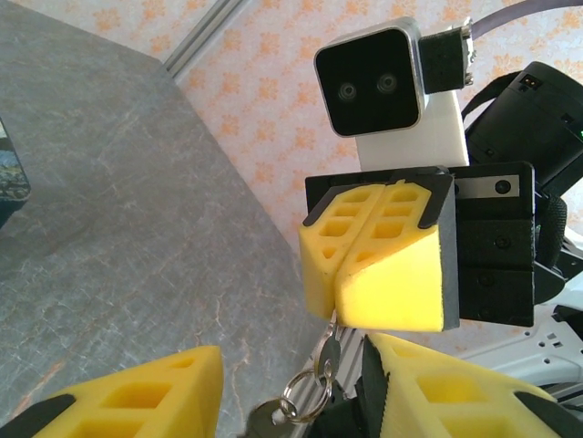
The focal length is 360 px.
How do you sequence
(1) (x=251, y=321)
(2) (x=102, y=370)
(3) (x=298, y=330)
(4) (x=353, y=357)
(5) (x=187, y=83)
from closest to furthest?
1. (2) (x=102, y=370)
2. (1) (x=251, y=321)
3. (3) (x=298, y=330)
4. (4) (x=353, y=357)
5. (5) (x=187, y=83)

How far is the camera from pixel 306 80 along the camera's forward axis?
0.764 metres

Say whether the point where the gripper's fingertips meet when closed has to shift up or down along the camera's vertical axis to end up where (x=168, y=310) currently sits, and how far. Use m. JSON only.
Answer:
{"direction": "down", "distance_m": 0.071}

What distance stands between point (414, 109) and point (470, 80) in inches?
0.95

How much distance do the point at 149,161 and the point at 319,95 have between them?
0.384 meters

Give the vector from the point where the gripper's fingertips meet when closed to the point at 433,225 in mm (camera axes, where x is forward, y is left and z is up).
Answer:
(16, -44, 33)

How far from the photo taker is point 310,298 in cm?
12.4

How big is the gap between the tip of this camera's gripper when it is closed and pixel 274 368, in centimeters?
44.7

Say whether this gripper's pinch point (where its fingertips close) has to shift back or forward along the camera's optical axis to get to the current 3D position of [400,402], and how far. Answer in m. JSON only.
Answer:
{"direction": "back", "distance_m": 0.030}

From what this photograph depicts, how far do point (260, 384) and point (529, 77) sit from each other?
1.415ft

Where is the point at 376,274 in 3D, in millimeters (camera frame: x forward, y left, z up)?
(102, -25, -15)

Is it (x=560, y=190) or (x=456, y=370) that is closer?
(x=456, y=370)

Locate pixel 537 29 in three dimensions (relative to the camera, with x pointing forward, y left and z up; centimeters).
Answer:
(60.9, -43.0, 32.6)

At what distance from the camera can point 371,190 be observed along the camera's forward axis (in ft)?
0.478

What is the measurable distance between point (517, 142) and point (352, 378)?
1.864ft

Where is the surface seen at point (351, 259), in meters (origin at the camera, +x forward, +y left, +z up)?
(0.106, -0.019, -0.012)

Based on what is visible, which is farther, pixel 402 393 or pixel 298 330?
pixel 298 330

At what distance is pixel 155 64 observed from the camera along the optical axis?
31.40 inches

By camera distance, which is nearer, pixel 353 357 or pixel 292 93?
pixel 353 357

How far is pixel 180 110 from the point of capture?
2.486 ft

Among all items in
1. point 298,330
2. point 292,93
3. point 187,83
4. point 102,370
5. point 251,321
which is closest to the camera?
point 102,370

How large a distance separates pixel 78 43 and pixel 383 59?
25.61 inches

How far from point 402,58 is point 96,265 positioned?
1.181ft

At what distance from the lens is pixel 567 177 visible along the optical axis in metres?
0.212

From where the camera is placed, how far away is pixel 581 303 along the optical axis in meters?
0.291

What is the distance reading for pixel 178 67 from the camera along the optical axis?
850mm

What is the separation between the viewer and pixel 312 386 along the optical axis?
54.2cm
